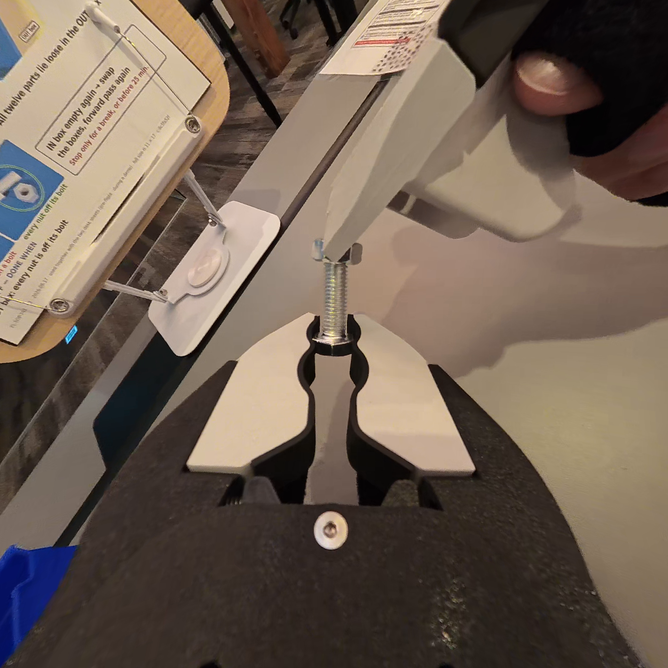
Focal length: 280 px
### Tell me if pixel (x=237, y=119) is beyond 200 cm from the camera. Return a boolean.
True

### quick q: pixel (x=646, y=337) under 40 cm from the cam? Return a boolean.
True

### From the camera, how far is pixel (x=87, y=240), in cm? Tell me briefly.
Roughly 23.8 cm from the viewpoint.

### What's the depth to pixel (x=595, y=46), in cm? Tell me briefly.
Depth: 5.7 cm.

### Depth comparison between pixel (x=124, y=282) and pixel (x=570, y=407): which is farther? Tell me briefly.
pixel (x=124, y=282)

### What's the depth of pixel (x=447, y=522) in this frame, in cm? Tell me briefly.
Pixel (x=447, y=522) sits about 5.1 cm away.

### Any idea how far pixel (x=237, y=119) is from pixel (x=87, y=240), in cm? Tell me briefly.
I get 294.2 cm.

